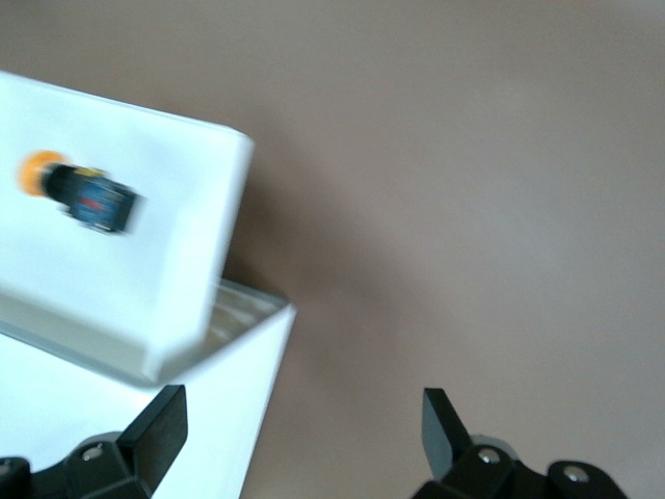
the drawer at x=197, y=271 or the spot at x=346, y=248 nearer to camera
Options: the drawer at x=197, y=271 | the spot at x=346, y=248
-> the drawer at x=197, y=271
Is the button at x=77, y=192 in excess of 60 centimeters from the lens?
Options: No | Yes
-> No
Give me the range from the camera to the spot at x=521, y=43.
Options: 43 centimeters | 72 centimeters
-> 43 centimeters
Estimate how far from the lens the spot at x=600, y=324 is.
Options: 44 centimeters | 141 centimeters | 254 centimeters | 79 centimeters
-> 44 centimeters
